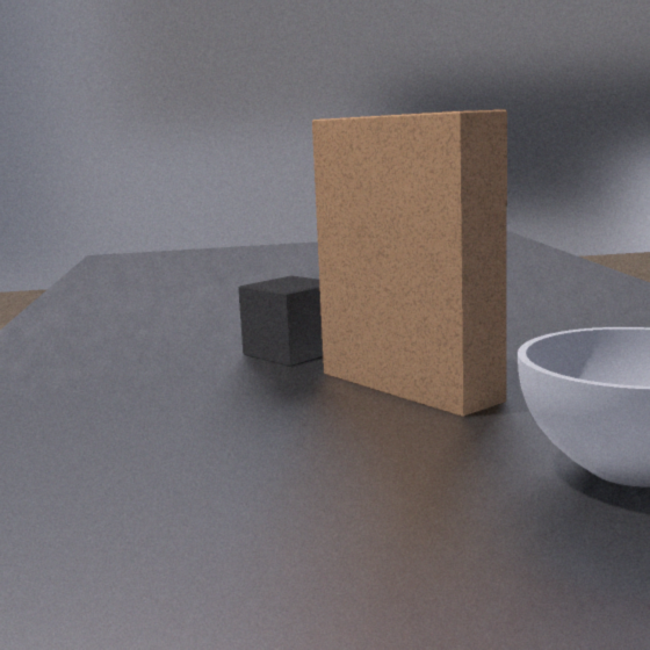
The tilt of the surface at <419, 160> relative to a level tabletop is 90°.
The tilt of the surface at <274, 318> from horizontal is 90°.
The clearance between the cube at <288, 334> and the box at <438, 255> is 2.9 centimeters.
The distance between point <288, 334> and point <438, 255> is 14.1 centimeters.
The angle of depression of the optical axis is 13°.
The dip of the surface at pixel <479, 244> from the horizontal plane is 90°.
